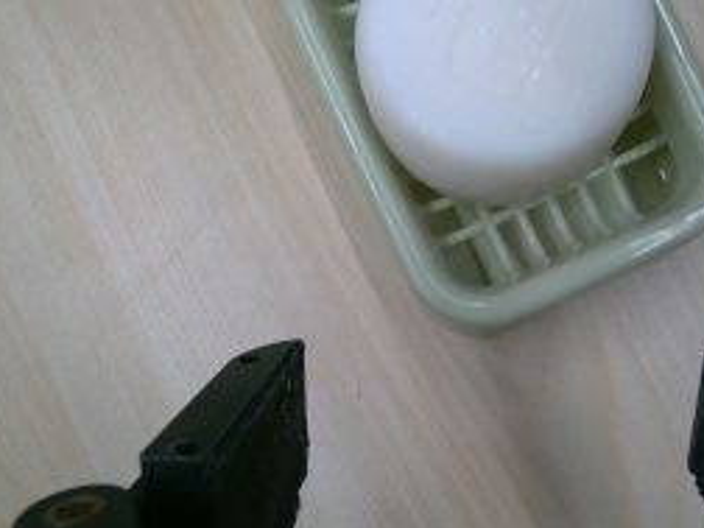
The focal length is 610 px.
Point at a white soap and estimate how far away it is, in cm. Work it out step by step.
Position in the image: (504, 79)
Edges: (367, 101), (635, 101)
Apparent size = 635 − 367 = 268 px
Actual size ≈ 5.7 cm
Distance from the camera = focal length × actual size ÷ apparent size = 610 × 5.7 ÷ 268 = 13.0 cm
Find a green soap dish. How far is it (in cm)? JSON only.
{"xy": [495, 261], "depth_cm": 16.5}
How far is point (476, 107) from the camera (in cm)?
12.6
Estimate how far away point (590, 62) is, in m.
0.125
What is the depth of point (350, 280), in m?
0.180
